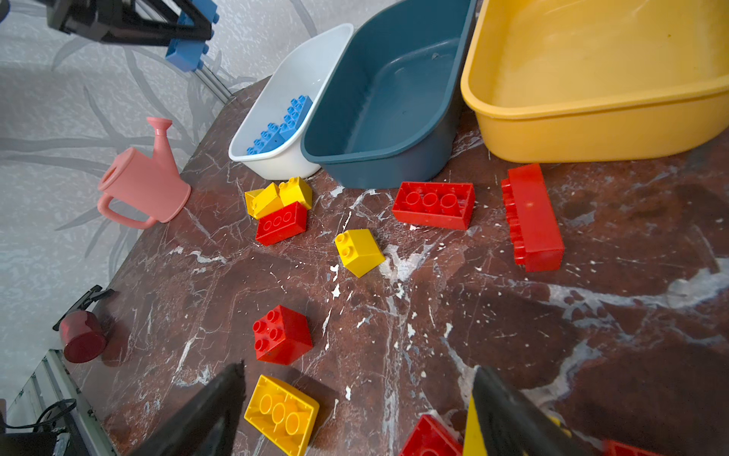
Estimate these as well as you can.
The small red lego @ (282, 328), left or right of the fingertips, and how much in mm? A rough figure will do.
left: 63
How far forward, along the gripper's axis, is the small red lego @ (282, 328) from the tips of the jaws in mm? A rough figure will do.
95
